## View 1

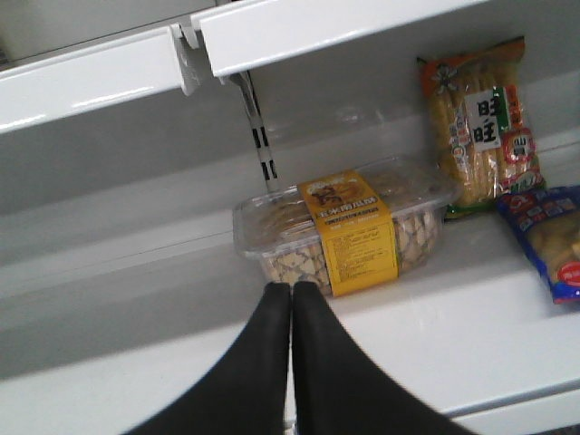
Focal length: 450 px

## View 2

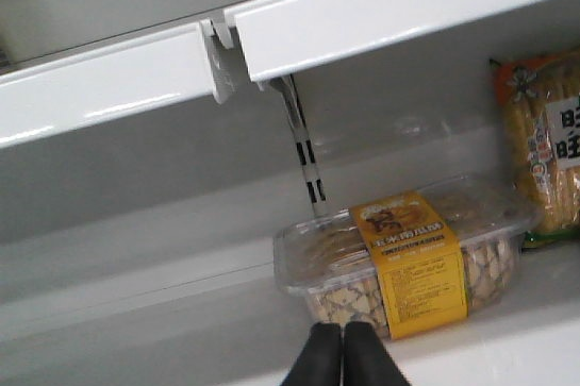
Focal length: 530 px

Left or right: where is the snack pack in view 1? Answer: right
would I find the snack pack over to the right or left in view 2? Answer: right
